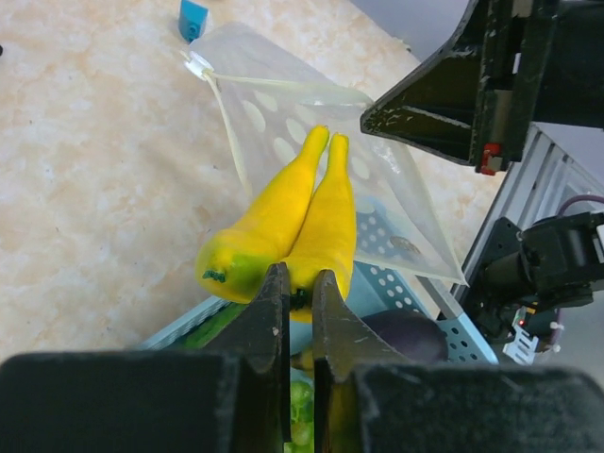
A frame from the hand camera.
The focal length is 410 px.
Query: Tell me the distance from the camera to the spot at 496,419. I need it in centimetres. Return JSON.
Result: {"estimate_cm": 3.1}
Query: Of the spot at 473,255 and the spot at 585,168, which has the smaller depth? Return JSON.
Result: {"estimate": "spot at 473,255"}
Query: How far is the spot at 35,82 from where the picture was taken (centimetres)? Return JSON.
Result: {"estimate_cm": 40.8}
